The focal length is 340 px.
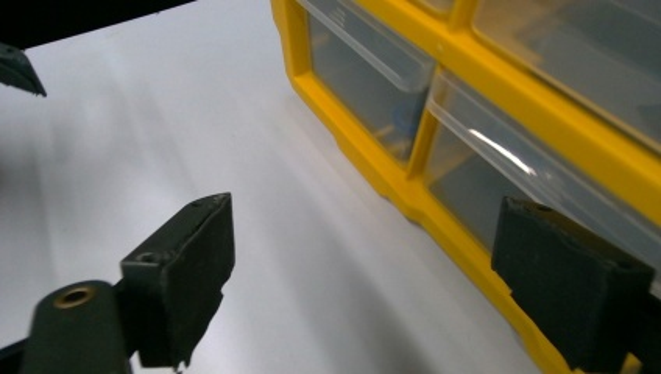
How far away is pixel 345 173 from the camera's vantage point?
0.780 ft

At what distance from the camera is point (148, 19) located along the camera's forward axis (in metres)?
0.351

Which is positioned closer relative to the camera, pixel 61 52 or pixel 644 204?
pixel 644 204

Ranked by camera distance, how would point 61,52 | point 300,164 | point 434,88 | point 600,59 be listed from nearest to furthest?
point 600,59
point 434,88
point 300,164
point 61,52

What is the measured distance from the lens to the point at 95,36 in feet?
1.103

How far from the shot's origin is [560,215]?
82 millimetres

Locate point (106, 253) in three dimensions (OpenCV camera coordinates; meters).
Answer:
(-0.140, 0.042, 0.211)

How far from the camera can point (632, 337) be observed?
6.4cm

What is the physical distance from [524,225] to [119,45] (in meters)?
0.381

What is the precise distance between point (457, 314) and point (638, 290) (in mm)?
134

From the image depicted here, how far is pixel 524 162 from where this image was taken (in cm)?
11.6

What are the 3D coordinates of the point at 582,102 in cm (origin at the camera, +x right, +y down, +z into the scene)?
(7.4, -2.5, 9.9)

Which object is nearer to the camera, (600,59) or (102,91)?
(600,59)

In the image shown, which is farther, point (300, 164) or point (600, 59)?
point (300, 164)

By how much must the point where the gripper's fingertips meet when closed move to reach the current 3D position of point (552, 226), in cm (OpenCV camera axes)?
(4.1, 0.2, -3.6)

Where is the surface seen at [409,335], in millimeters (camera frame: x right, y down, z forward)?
(42, 79, 179)

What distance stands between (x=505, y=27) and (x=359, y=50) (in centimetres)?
6.6

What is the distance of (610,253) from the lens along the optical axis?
6.6cm

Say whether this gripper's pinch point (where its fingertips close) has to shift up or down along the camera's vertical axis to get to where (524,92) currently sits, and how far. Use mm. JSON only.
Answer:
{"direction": "up", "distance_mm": 37}

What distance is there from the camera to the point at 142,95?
288mm

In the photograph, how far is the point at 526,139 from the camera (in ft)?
0.373

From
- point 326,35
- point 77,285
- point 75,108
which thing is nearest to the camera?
point 77,285

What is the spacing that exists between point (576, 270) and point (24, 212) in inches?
11.96

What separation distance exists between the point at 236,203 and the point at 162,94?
0.135m

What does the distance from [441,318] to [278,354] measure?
0.090 meters

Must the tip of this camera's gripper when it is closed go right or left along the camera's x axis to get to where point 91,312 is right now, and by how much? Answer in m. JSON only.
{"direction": "left", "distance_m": 0.049}

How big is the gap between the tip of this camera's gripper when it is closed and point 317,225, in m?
0.107
